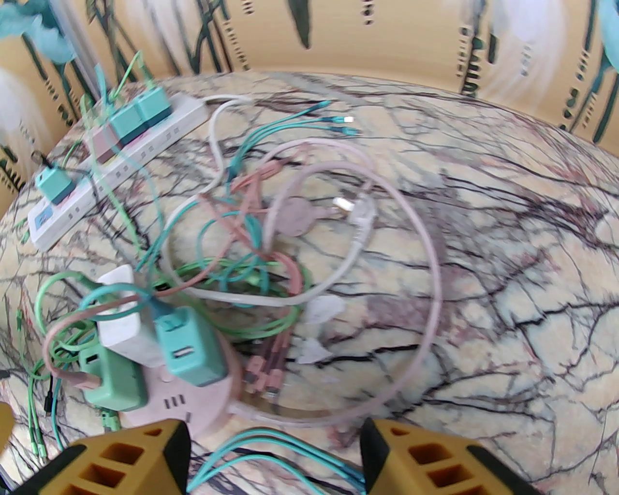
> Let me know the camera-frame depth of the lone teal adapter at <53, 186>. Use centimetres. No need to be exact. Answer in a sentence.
From the viewpoint of this photo, the lone teal adapter at <53, 186> is 33 cm away.
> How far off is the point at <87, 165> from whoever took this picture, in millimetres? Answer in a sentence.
The estimated depth of the point at <87, 165> from the camera is 377 mm.
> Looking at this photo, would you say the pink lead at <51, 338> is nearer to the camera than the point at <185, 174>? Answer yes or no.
Yes
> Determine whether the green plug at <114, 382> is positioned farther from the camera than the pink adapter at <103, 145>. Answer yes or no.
No
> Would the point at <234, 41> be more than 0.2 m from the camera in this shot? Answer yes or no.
Yes
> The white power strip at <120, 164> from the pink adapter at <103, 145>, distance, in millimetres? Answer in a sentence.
Going straight from the white power strip at <120, 164> to the pink adapter at <103, 145> covers 37 mm.
